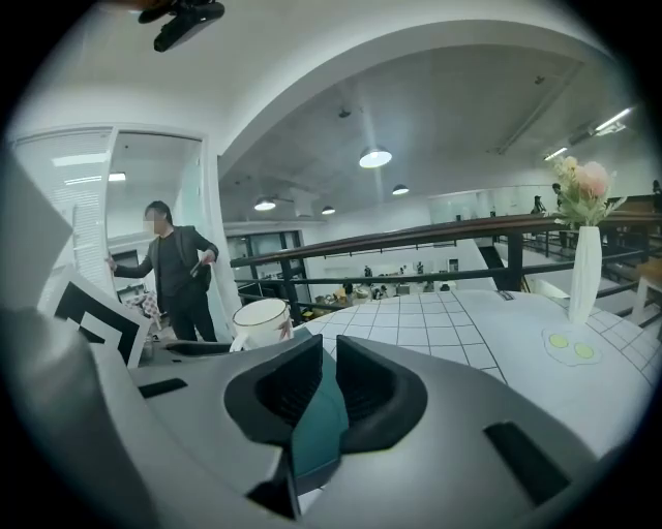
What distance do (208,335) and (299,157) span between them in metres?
4.00

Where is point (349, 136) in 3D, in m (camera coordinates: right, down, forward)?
(0.405, -2.791, 2.932)

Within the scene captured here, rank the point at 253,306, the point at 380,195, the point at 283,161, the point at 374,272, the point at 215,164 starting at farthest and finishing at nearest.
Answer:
the point at 374,272 > the point at 380,195 > the point at 283,161 > the point at 215,164 > the point at 253,306

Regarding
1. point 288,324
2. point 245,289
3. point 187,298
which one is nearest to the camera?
point 288,324

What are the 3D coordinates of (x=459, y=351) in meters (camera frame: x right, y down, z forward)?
(0.240, 0.167, 0.219)

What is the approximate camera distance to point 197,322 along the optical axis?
96.6 centimetres

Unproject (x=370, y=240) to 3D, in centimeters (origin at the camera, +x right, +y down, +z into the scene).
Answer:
(19.1, -10.5, 73.5)

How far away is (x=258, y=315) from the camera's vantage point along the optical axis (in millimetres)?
206

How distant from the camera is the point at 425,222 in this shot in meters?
5.18

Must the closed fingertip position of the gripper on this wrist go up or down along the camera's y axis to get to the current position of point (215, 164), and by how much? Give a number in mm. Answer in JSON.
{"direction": "up", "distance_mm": 1040}

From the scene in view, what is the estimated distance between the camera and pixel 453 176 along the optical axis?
4.05 m

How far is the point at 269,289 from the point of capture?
16.164ft

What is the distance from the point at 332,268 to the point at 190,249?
20.805ft

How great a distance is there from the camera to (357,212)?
6.28 metres

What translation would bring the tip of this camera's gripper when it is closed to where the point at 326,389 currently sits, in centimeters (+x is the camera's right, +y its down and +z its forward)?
(0.2, 9.6, 4.8)

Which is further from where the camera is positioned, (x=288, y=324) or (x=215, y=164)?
(x=215, y=164)

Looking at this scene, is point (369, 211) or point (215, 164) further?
point (369, 211)

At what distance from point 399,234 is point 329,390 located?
657 mm

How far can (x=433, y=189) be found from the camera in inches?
183.27

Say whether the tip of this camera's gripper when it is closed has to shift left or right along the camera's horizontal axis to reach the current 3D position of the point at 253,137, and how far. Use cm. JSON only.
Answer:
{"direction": "left", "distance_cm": 71.8}

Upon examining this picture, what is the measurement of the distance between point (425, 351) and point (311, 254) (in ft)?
2.59

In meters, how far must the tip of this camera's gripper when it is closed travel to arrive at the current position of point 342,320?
0.36

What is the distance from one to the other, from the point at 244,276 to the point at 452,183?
25.158 ft

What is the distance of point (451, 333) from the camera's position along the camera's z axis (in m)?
0.28

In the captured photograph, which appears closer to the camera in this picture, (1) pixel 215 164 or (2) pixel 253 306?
(2) pixel 253 306

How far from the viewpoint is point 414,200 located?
5.22 meters

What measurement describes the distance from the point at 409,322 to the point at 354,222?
6350 millimetres
